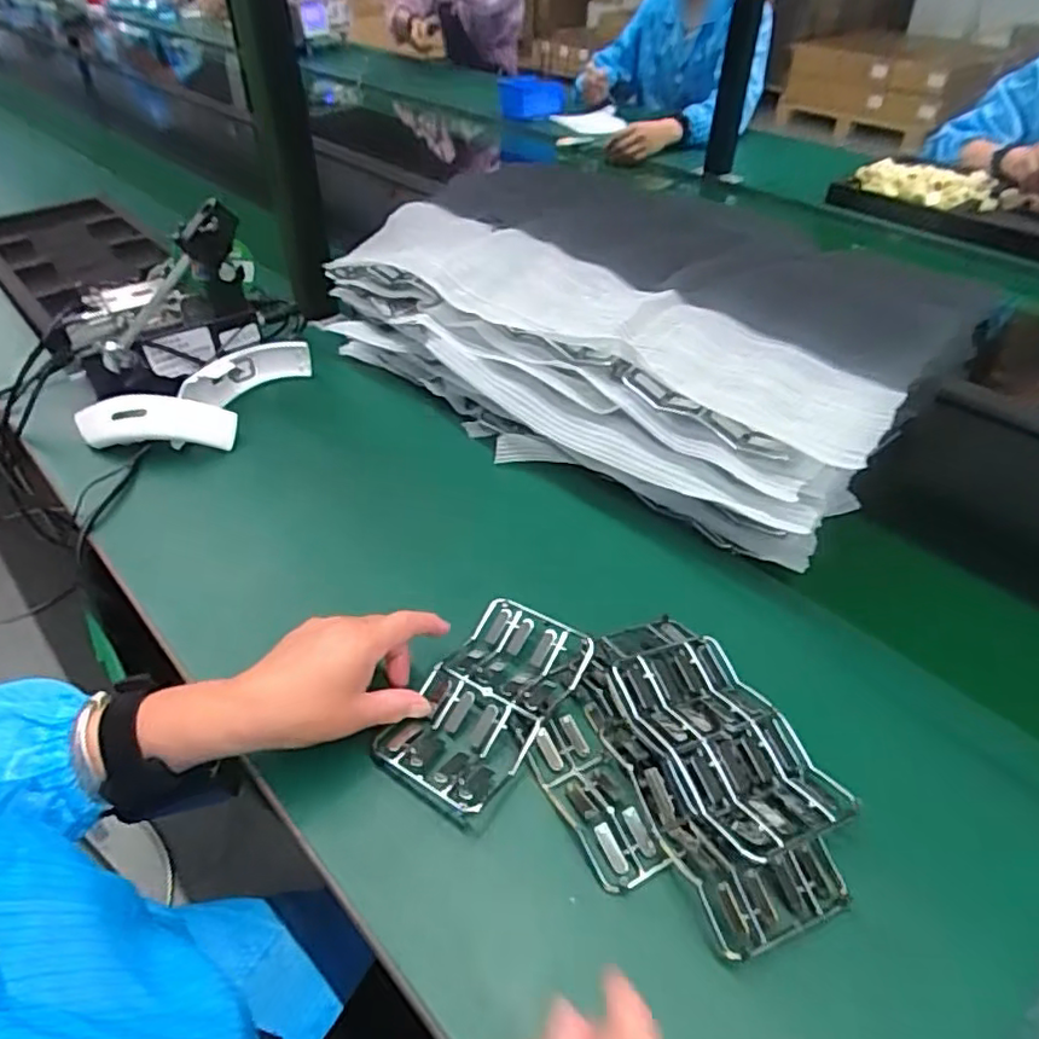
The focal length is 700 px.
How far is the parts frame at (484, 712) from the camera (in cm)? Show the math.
Edge pixels: (560, 622), (419, 793)
Real size ≈ 15.8 cm
Size in pixels = sqrt((560 - 419)^2 + (793 - 622)^2) = 222 px
Depth = focal length * real size / size in pixels = 700 * 15.8 / 222 = 49.8 cm
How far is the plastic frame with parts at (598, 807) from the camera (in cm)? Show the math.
Edge pixels: (545, 722), (645, 882)
Real size ≈ 12.2 cm
Size in pixels = sqrt((645 - 545)^2 + (882 - 722)^2) = 189 px
Depth = focal length * real size / size in pixels = 700 * 12.2 / 189 = 45.2 cm
